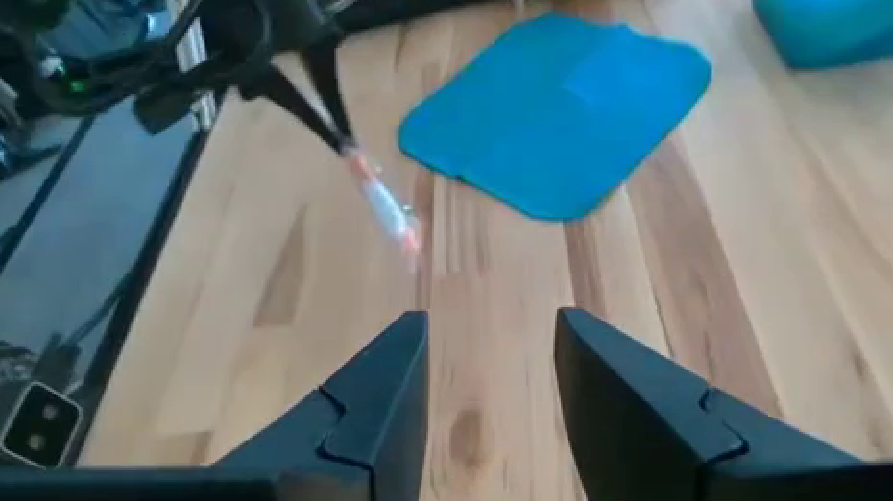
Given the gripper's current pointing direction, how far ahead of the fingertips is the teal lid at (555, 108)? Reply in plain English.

Along the gripper's pointing direction, the teal lid at (555, 108) lies ahead of the fingertips by 15in.

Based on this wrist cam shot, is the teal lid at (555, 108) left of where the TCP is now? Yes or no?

no

